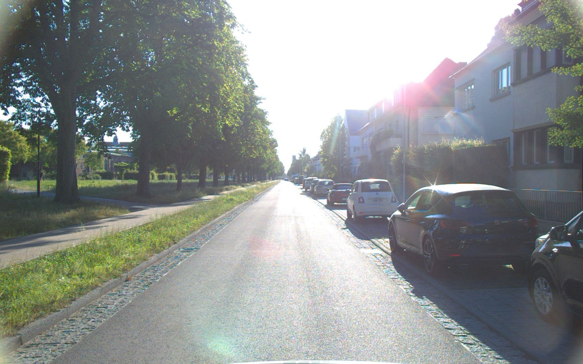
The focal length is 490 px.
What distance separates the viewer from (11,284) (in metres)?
5.99

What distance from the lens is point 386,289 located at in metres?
7.10

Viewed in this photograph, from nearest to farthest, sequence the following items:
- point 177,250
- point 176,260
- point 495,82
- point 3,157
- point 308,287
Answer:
point 308,287
point 176,260
point 177,250
point 495,82
point 3,157

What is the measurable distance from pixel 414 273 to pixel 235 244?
497cm

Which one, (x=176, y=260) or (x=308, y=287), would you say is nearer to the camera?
(x=308, y=287)

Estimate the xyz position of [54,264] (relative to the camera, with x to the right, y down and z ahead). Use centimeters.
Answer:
(-395, 134, 799)

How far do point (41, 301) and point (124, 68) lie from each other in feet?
62.7

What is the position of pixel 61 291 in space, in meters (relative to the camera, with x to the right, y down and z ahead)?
(-2.94, 1.35, 6.16)

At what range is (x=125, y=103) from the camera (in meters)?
26.1

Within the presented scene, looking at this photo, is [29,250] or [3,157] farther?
[3,157]

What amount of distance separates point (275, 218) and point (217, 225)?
272 cm

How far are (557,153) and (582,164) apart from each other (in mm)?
804

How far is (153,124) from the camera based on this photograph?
28.4 m

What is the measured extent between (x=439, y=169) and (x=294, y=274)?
15.9 m

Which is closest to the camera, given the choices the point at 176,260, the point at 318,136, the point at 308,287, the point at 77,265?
the point at 308,287

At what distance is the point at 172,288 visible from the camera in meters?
7.22

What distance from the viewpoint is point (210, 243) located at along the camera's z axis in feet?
40.3

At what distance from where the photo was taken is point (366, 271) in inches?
335

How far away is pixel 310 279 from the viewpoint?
765 centimetres

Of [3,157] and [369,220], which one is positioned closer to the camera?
[369,220]

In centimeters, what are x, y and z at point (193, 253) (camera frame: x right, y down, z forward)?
(-225, 154, 1069)

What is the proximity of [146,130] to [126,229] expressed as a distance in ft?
52.3

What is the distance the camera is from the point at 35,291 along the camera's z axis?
621 cm
